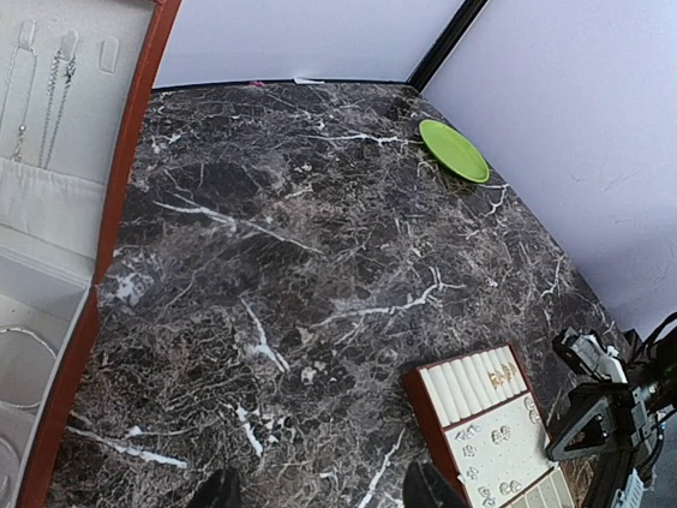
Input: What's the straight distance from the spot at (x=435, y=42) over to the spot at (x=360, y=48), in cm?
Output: About 23.5 cm.
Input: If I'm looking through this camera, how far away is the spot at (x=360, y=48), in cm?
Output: 68.4 cm.
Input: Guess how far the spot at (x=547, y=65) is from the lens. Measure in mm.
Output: Approximately 697 mm.
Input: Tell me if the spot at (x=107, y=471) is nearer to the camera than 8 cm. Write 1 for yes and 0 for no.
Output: 0
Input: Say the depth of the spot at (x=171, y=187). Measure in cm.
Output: 36.9 cm or so.
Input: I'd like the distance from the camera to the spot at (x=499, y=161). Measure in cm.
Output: Maybe 83.5 cm.
